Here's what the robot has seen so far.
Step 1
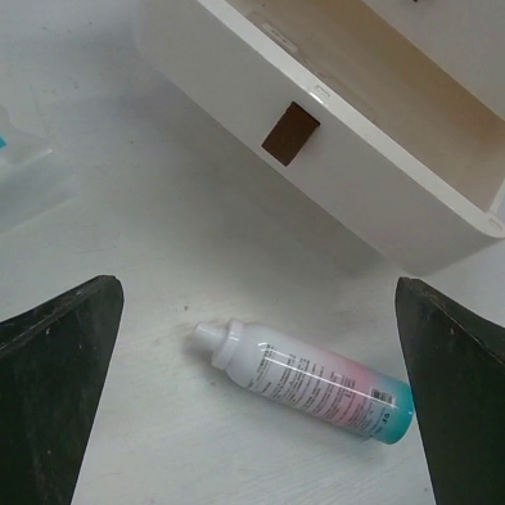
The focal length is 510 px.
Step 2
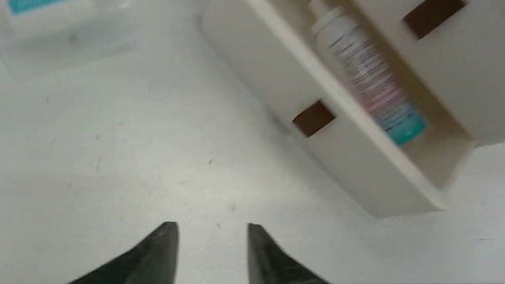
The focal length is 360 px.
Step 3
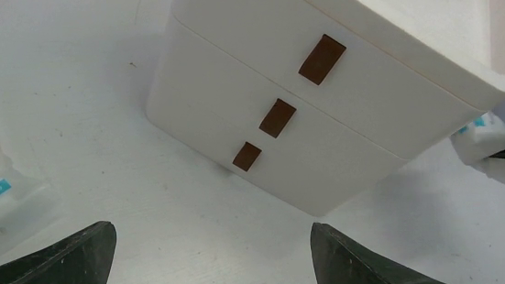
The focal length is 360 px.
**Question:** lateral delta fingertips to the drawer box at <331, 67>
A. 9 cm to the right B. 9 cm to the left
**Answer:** A. 9 cm to the right

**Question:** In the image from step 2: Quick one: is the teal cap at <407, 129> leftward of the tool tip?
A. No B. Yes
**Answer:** A. No

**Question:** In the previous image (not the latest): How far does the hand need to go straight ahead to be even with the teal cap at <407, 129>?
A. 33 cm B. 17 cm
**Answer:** B. 17 cm

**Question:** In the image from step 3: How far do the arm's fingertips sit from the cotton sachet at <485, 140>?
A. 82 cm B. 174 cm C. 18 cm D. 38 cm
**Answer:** D. 38 cm

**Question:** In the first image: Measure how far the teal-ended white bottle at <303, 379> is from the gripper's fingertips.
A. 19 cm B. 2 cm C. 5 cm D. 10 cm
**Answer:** A. 19 cm

